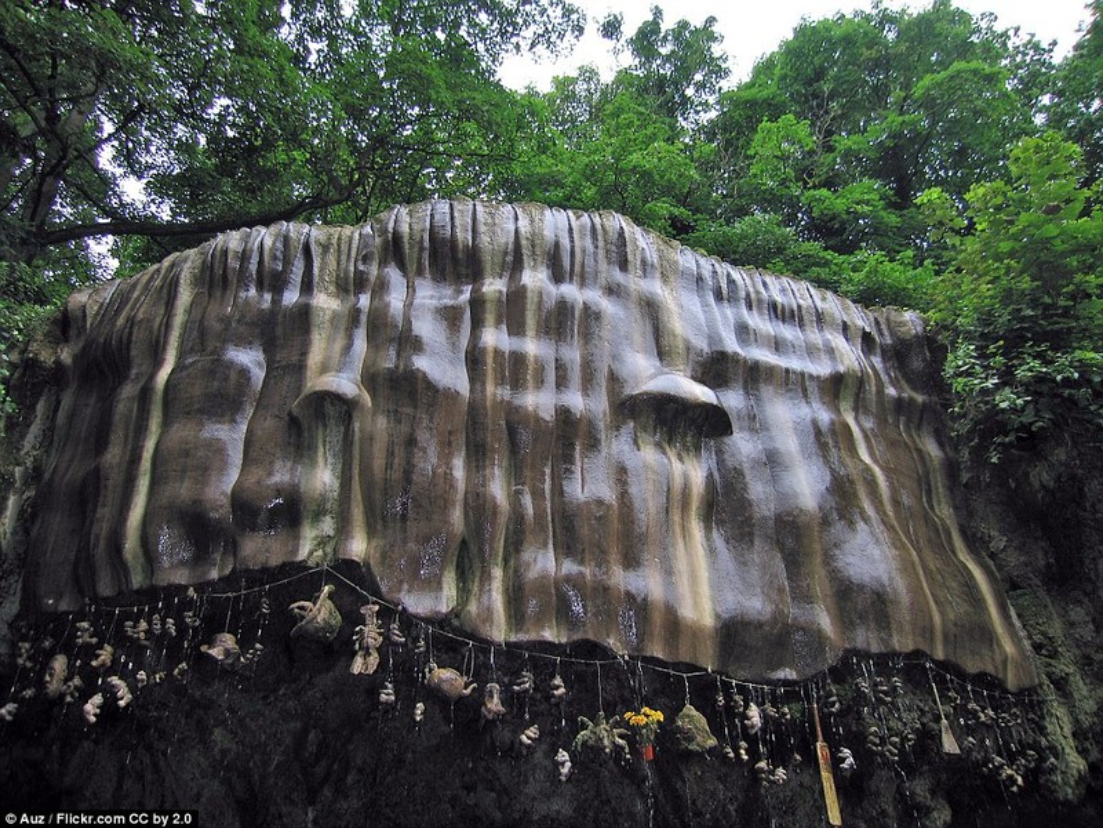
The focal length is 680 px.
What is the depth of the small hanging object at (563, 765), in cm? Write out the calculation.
Edges: (559, 749), (566, 781)
Physical span ≈ 21.5 cm
Apparent span = sqrt((566 - 559)^2 + (781 - 749)^2) = 33 px
Depth = focal length * physical span / apparent span = 680 * 21.5 / 33 = 443.0 cm
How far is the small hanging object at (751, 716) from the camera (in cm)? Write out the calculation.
Edges: (754, 702), (751, 735)
Physical span ≈ 22.6 cm
Apparent span = sqrt((754 - 751)^2 + (735 - 702)^2) = 33 px
Depth = focal length * physical span / apparent span = 680 * 22.6 / 33 = 465.7 cm
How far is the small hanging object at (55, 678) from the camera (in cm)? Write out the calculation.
Edges: (61, 653), (50, 697)
Physical span ≈ 30.2 cm
Apparent span = sqrt((61 - 50)^2 + (697 - 653)^2) = 45 px
Depth = focal length * physical span / apparent span = 680 * 30.2 / 45 = 456.4 cm
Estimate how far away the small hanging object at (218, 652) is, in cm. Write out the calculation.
Edges: (200, 649), (240, 649)
Physical span ≈ 26.6 cm
Apparent span = 240 - 200 = 40 px
Depth = focal length * physical span / apparent span = 680 * 26.6 / 40 = 452.2 cm
